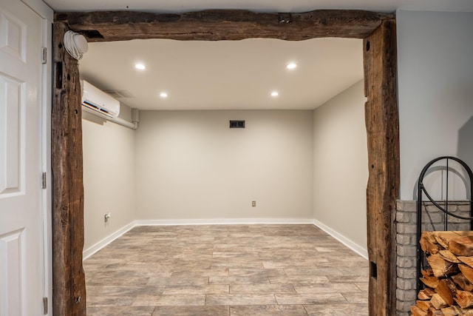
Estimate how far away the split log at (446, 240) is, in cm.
158.4
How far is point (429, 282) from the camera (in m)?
1.63
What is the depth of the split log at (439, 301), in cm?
155.2
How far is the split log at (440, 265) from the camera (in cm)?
155.3
